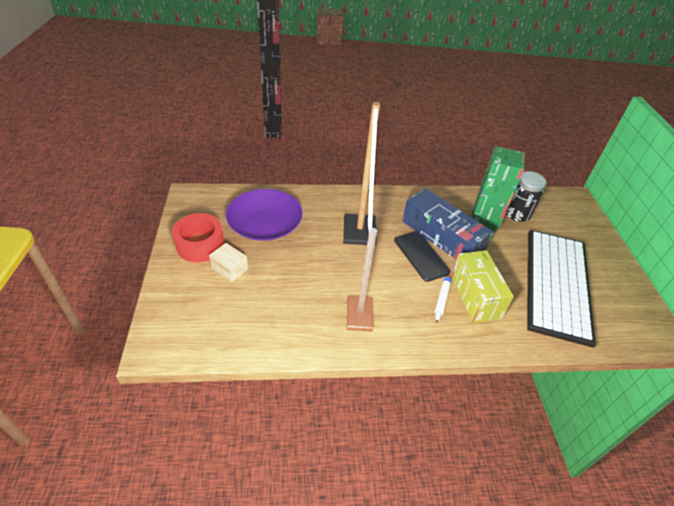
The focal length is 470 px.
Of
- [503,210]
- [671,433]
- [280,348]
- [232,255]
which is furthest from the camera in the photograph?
[671,433]

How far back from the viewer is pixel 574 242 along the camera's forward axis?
3.682 feet

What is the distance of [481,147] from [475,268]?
5.871ft

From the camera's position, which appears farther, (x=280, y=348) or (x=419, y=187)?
(x=419, y=187)

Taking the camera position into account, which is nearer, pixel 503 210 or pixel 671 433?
pixel 503 210

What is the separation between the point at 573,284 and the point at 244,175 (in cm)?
162.9

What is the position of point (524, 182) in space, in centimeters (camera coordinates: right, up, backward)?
(44.2, 16.6, -111.0)

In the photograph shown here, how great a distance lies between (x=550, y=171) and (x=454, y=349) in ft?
6.144

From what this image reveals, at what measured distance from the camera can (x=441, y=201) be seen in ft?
3.634

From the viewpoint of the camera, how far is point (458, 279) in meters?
1.002

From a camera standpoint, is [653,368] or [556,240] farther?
[556,240]

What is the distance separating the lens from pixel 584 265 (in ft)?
3.516

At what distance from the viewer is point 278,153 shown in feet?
7.913

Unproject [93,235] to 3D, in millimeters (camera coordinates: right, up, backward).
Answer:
(-1001, 71, -1933)

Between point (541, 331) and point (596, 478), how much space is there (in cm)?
75.9

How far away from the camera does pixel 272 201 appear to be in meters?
1.157

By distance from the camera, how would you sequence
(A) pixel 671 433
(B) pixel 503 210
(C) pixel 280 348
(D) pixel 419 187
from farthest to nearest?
(A) pixel 671 433
(D) pixel 419 187
(B) pixel 503 210
(C) pixel 280 348

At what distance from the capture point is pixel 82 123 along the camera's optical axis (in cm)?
248.7

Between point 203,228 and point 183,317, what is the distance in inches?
9.32

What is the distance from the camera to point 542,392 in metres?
1.537

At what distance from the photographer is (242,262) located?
98.9 centimetres

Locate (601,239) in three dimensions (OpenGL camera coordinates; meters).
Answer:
(0.650, 0.032, -1.155)

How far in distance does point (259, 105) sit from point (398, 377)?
1.829 metres
